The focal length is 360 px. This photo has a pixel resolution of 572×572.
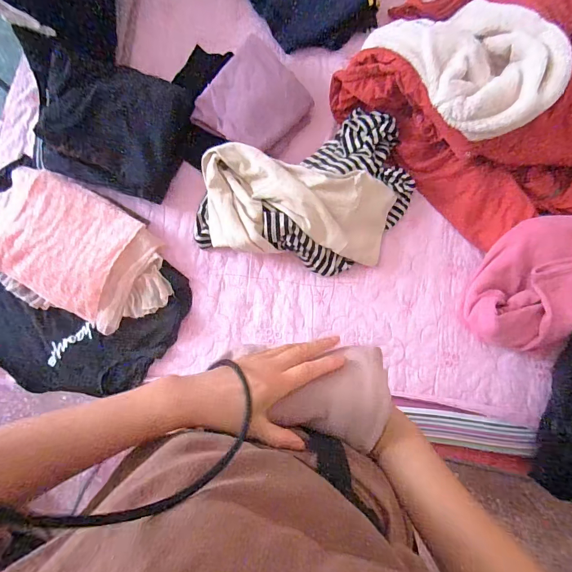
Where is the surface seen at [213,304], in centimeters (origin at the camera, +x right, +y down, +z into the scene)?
(-16.4, 4.2, 80.8)

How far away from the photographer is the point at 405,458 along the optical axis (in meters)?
0.365

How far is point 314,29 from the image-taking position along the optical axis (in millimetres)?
873

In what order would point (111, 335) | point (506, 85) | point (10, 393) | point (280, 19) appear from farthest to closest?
point (10, 393) → point (280, 19) → point (111, 335) → point (506, 85)

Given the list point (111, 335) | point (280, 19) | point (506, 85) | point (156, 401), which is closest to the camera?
point (156, 401)

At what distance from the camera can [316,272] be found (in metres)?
0.797

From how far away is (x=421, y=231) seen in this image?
0.816 meters

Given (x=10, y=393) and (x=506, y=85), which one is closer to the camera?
(x=506, y=85)

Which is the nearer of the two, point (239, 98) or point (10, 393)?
point (239, 98)

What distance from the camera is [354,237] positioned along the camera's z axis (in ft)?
2.520

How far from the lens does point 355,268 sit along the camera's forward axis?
2.633 ft

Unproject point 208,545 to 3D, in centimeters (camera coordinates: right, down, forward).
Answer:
(-3.9, 13.2, 18.3)

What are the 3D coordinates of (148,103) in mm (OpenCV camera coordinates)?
(-317, -420, 829)

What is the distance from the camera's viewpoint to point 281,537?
202 mm

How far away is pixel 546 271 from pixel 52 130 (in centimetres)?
106.4

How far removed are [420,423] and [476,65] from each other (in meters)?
0.714

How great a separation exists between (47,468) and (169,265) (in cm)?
55.8

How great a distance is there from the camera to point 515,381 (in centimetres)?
75.1

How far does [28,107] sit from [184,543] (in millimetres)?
1061

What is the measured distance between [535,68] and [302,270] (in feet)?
1.851

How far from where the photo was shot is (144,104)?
0.827 meters

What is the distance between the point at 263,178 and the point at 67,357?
572 millimetres

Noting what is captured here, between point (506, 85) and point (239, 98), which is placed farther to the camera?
point (239, 98)
